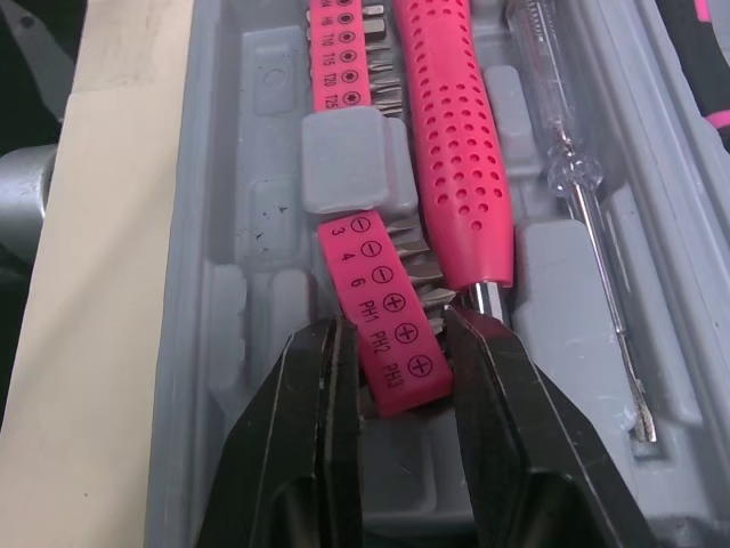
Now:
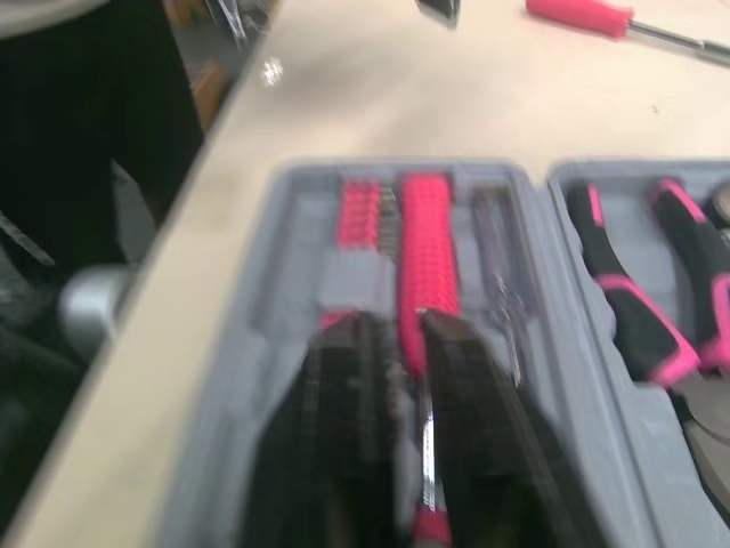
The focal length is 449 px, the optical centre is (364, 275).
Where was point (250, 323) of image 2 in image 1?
[211, 253]
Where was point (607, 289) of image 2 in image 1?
[721, 126]
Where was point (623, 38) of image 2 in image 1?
out of view
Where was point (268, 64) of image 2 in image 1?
out of view
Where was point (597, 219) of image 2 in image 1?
[701, 11]
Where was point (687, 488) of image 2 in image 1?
out of view
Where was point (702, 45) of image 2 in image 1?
out of view
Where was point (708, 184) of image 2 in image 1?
out of view
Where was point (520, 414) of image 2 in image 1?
on the gripper
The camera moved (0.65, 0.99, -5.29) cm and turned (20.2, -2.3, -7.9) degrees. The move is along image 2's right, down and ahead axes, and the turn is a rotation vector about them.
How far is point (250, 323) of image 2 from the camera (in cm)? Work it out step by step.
Same point in image 1: (211, 253)
Lens distortion: small
Corrected for the turn = (211, 253) rotated by (-20.2, 2.3, 7.9) degrees = (219, 394)
Shift in y = 394 − 323 = 71 px
Pixels from centre = 394 − 275 = 119 px
Depth = (focal length × move down − pixels from centre × move ahead) ÷ shift = (449 × 0.99 − 119 × (-5.29)) ÷ 71 = (444.51 − (-629.51)) ÷ 71 = 1074.02 ÷ 71 = 15.1 cm
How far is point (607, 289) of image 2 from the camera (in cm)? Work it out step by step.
Same point in image 1: (721, 126)
Lens distortion: small
Corrected for the turn = (721, 126) rotated by (-20.2, 2.3, 7.9) degrees = (745, 338)
Shift in x = 745 − 607 = 138 px
Pixels from centre = 745 − 364 = 381 px
Depth = (focal length × move right − pixels from centre × move ahead) ÷ shift = (449 × 0.65 − 381 × (-5.29)) ÷ 138 = (291.85 − (-2015.49)) ÷ 138 = 2307.34 ÷ 138 = 16.7 cm
